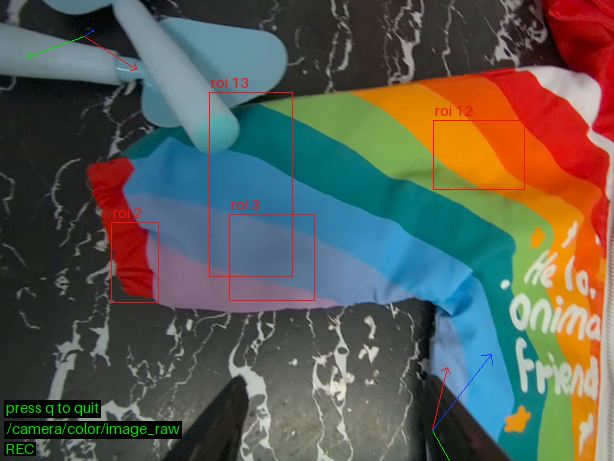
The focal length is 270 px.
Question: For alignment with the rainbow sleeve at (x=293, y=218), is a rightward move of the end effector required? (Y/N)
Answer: N

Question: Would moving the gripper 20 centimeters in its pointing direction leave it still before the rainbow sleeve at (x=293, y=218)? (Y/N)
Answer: N

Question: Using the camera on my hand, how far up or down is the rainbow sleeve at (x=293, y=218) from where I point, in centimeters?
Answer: Up 2.2 centimeters

